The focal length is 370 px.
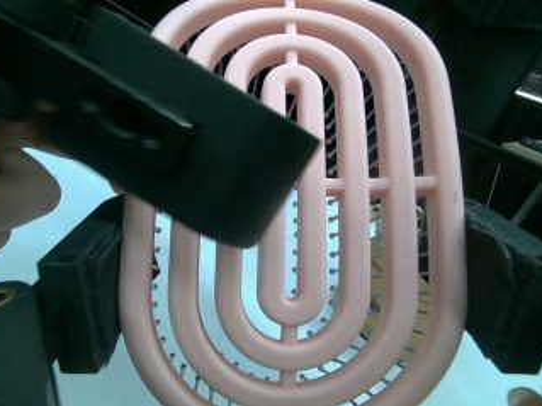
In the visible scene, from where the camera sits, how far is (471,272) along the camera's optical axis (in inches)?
2.84

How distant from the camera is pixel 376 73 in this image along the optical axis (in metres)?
0.086

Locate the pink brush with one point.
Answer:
(296, 204)

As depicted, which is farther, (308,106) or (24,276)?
(24,276)

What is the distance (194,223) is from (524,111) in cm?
172.8

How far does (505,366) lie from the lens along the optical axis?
0.216ft

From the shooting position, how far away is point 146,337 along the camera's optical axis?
2.90 inches

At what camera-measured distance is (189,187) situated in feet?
0.190

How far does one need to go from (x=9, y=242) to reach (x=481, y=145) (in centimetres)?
113.3

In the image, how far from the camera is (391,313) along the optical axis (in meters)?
0.074

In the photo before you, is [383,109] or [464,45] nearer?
[383,109]

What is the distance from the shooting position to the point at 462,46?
142.2cm

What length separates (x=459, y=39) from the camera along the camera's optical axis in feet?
4.670

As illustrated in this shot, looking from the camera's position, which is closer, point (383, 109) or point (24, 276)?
point (383, 109)

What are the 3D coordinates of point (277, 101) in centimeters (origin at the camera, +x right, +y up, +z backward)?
(0.1, 2.3, -8.2)

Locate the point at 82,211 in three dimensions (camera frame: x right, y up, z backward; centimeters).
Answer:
(-16.4, -0.7, -31.4)

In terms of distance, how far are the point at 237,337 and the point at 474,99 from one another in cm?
163.6

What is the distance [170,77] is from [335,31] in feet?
0.168
